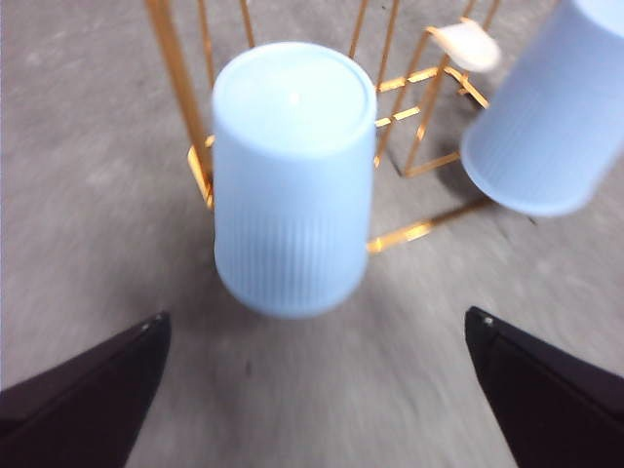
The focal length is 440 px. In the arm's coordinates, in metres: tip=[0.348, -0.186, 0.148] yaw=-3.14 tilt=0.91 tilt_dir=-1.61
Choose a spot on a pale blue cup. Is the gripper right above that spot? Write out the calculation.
Pale blue cup: pixel (295, 104)
Going straight down, the gripper lands at: (308, 409)
Error right in the image ≈ -0.009 m
Error up in the image ≈ 0.071 m
Image right, in the arm's axes = (cos(yaw), sin(yaw)) = (cos(-3.14), sin(-3.14)) = (-1.000, -0.002)
Image up, in the arm's axes = (-sin(yaw), cos(yaw)) = (0.002, -1.000)
Move = error right × image right + error up × image up = -0.009 × (-1.000, -0.002) + 0.071 × (0.002, -1.000) = (0.009, -0.071) m
Goal = tip + move = (0.348, -0.186) + (0.009, -0.071) = (0.357, -0.257) m
Length of the move = √(0.009² + (-0.071)²) = 0.072 m
Lined up (within 0.02 m)? 0.072 ≥ 0.02, so no
